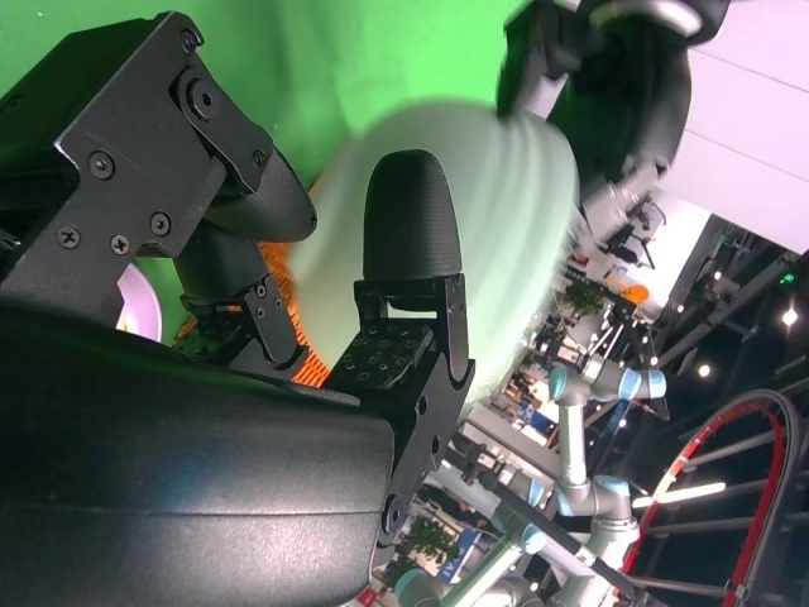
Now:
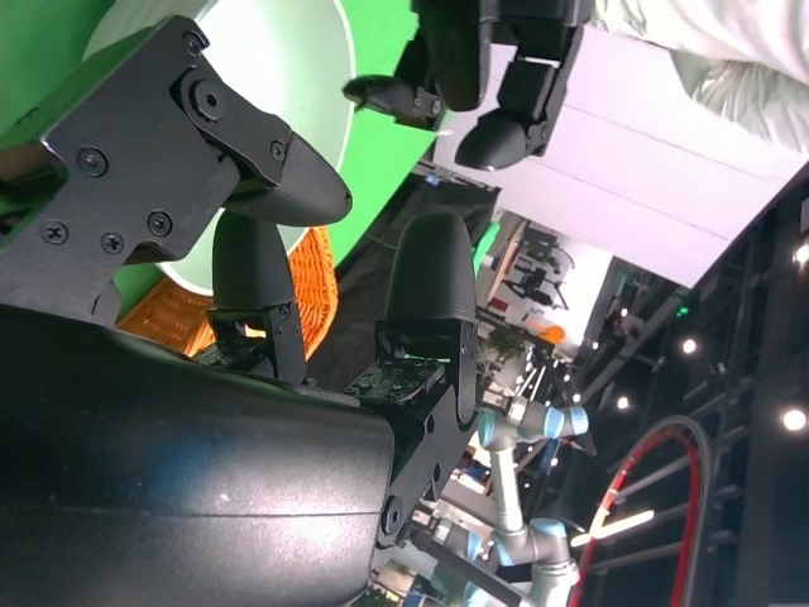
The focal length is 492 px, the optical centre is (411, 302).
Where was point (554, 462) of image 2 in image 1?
[622, 423]
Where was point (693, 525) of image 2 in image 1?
[768, 502]
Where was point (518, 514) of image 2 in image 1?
[583, 468]
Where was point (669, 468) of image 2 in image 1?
[748, 442]
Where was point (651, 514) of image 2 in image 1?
[723, 486]
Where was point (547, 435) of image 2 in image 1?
[621, 396]
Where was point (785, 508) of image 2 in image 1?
out of view
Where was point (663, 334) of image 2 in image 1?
[760, 302]
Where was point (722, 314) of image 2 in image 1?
out of view
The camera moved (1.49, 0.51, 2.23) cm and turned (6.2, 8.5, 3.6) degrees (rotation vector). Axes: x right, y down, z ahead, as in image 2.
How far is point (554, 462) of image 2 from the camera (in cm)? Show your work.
In image 1: (622, 423)
Lens distortion: small
Corrected for the turn = (622, 423) rotated by (-6.2, -8.5, -3.6) degrees = (554, 462)
Shift in x = 554 - 554 = 0 px, too small to triangulate
Depth by eye ≈ 616.9 cm
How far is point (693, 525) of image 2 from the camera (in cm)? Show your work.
In image 1: (768, 502)
Lens distortion: small
Corrected for the turn = (768, 502) rotated by (-6.2, -8.5, -3.6) degrees = (692, 525)
Shift in x = 692 - 693 = -1 px, too small to triangulate
Depth by eye ≈ 389.1 cm
